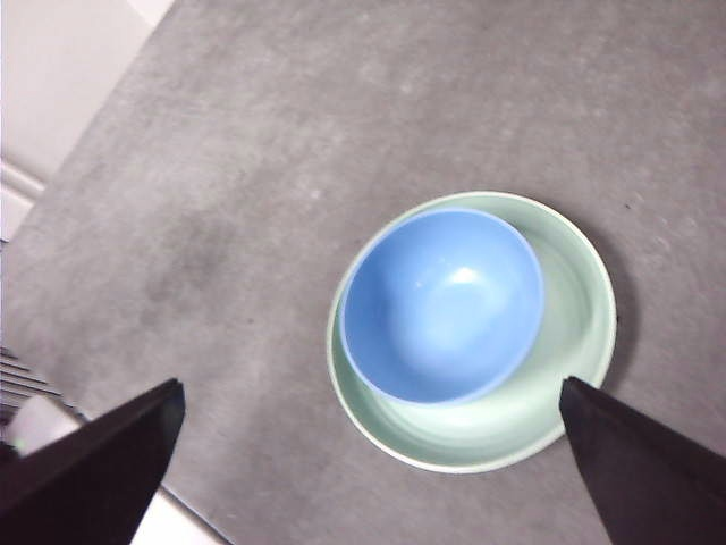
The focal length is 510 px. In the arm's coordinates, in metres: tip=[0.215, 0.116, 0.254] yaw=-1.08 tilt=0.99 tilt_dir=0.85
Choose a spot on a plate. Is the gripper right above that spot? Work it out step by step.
Plate: pixel (574, 341)
Going straight down, the gripper lands at: (557, 501)
Error right in the image ≈ 0.028 m
Error up in the image ≈ 0.094 m
Image right, in the arm's axes = (cos(yaw), sin(yaw)) = (cos(-1.08), sin(-1.08)) = (0.471, -0.882)
Image up, in the arm's axes = (-sin(yaw), cos(yaw)) = (0.882, 0.471)
Move = error right × image right + error up × image up = 0.028 × (0.471, -0.882) + 0.094 × (0.882, 0.471) = (0.096, 0.020) m
Goal = tip + move = (0.215, 0.116) + (0.096, 0.020) = (0.311, 0.136) m
Distance to move = √(0.096² + 0.020²) = 0.098 m
Lined up (within 0.02 m)? 0.098 ≥ 0.02, so no
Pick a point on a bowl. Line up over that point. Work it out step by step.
Bowl: pixel (440, 304)
Going straight down, the gripper lands at: (557, 501)
Error right in the image ≈ -0.058 m
Error up in the image ≈ 0.136 m
Image right, in the arm's axes = (cos(yaw), sin(yaw)) = (cos(-1.08), sin(-1.08)) = (0.471, -0.882)
Image up, in the arm's axes = (-sin(yaw), cos(yaw)) = (0.882, 0.471)
Move = error right × image right + error up × image up = -0.058 × (0.471, -0.882) + 0.136 × (0.882, 0.471) = (0.093, 0.115) m
Goal = tip + move = (0.215, 0.116) + (0.093, 0.115) = (0.308, 0.231) m
Distance to move = √(0.093² + 0.115²) = 0.148 m
Lined up before moving (within 0.02 m)? 0.148 ≥ 0.02, so no
